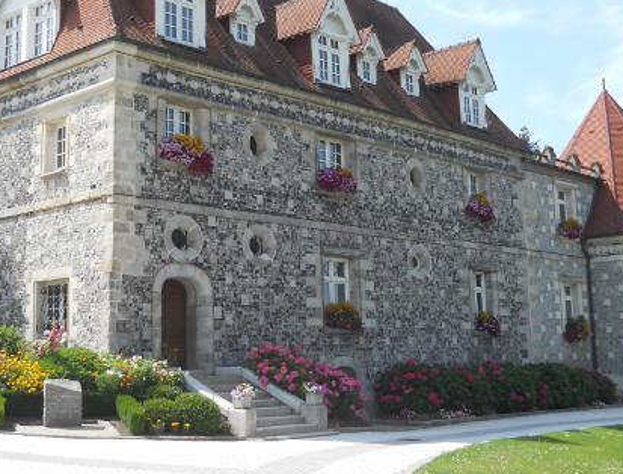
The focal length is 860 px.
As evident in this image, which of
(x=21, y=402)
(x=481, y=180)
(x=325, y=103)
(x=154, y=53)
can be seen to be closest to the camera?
(x=21, y=402)

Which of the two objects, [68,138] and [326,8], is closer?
[68,138]

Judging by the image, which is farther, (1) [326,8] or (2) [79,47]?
(1) [326,8]

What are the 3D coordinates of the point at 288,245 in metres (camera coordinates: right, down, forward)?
(-0.54, 0.19, 20.17)

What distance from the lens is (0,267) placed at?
63.4ft

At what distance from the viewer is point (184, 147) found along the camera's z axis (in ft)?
58.9

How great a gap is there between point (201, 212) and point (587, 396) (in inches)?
549

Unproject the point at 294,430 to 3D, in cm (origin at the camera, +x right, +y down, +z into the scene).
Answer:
(-32, 371, 1650)

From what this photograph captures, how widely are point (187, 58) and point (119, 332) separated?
6.04 metres

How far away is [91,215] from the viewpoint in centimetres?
1726

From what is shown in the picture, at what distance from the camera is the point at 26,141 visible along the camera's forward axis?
19306 mm

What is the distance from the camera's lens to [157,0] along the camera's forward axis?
18.4 m

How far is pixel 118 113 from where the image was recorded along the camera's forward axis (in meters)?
17.1

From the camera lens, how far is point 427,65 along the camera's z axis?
27776 mm

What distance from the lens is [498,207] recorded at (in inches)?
1073

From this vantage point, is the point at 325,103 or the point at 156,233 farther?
the point at 325,103

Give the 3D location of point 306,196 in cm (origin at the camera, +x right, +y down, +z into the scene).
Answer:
(-11, -98, 2089)

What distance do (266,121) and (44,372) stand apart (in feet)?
25.9

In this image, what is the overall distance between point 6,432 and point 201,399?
3.34 meters

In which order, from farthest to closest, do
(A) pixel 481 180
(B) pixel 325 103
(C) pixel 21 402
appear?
(A) pixel 481 180 > (B) pixel 325 103 > (C) pixel 21 402

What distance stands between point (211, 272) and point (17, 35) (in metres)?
7.66

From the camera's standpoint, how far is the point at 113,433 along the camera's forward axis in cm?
1430

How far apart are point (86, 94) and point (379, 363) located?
9858 millimetres
